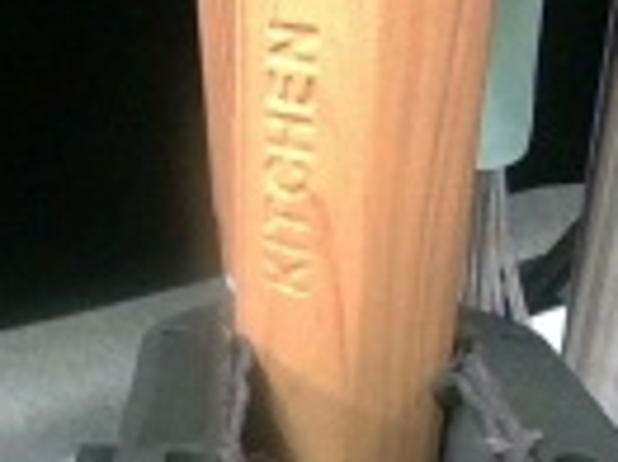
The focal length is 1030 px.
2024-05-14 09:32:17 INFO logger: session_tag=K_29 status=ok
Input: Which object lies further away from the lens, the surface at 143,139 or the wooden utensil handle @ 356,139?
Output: surface at 143,139
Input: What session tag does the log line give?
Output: The session tag in the log line is K_29.
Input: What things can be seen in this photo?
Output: A wooden handle, dark gripper fingers, a pale green object with thin wires, and a metallic rod.
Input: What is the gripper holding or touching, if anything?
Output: The gripper is holding a wooden handle with lettering pressed into it.
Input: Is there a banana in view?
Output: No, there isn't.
